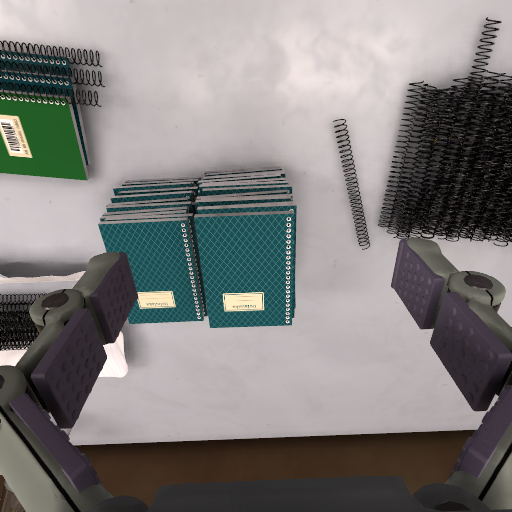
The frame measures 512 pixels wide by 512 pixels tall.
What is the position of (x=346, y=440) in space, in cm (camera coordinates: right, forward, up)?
(20.1, 76.1, -41.0)

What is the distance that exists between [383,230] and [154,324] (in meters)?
0.396

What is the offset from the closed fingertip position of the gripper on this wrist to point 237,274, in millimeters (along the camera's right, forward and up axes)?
(-23, 230, -15)

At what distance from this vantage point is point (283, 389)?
2.197ft

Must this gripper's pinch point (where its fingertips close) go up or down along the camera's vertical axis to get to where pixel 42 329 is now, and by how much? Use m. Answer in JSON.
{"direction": "down", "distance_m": 0.017}

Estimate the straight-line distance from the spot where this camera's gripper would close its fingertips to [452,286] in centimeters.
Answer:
6.7

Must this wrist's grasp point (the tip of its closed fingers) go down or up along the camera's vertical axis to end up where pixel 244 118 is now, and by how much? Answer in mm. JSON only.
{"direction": "up", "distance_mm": 171}

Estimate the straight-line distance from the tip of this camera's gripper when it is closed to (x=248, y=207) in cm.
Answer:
20.5

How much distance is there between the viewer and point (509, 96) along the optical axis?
0.359 metres

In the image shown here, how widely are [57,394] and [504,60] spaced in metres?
0.513

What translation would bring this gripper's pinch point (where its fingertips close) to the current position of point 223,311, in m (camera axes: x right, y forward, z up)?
(-0.041, 0.257, -0.060)

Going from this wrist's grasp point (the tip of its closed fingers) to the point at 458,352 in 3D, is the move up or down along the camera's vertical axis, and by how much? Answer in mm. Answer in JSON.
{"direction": "down", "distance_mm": 23}

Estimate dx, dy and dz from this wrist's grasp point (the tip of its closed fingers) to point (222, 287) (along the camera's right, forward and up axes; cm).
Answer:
(-4.0, 23.9, -3.0)

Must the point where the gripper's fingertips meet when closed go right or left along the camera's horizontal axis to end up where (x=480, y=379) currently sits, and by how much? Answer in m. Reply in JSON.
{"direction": "right", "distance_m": 0.055}

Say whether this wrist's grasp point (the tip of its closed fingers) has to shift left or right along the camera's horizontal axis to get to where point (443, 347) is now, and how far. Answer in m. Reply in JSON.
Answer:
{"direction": "right", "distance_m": 0.055}

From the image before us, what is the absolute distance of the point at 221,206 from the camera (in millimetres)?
342

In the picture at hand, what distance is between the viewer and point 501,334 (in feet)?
0.295

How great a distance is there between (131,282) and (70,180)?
382 mm

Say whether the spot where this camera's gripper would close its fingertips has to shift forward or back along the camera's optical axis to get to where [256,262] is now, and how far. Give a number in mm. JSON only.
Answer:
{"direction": "forward", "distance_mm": 222}

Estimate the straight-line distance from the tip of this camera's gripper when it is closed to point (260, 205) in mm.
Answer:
208
